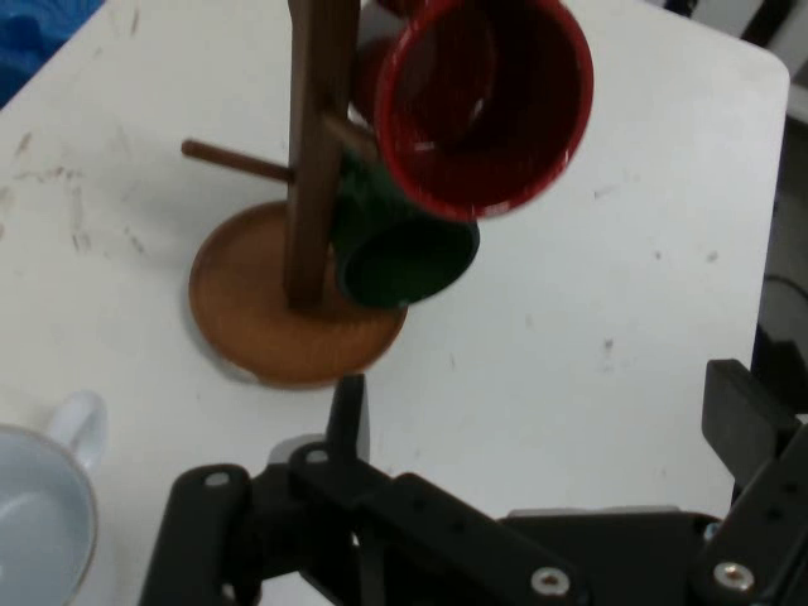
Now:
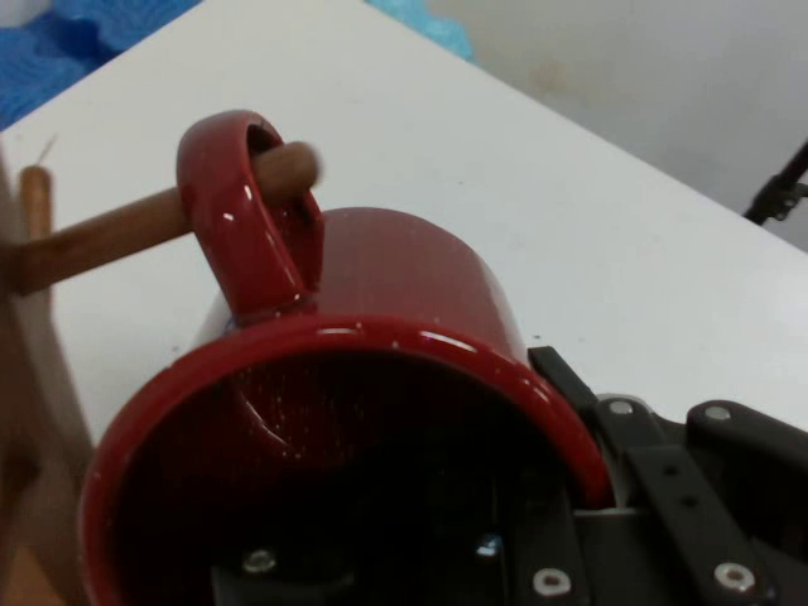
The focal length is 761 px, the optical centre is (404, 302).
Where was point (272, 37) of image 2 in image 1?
out of view
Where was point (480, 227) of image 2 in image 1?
hidden
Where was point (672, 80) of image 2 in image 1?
out of view
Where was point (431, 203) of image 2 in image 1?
hidden
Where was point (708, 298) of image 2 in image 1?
[650, 78]
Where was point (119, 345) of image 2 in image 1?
[257, 154]
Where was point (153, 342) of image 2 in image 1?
[279, 150]
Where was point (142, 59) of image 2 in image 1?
out of view
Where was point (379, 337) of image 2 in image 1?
out of view
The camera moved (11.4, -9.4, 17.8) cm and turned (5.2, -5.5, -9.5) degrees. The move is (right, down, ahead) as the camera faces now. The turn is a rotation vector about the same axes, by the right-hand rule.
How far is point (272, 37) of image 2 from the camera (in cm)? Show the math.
In image 1: out of view, so can't triangulate
Depth by eye ~ 60.3 cm
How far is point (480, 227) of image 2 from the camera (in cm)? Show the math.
In image 1: hidden, so can't triangulate
Depth by eye ~ 51.9 cm
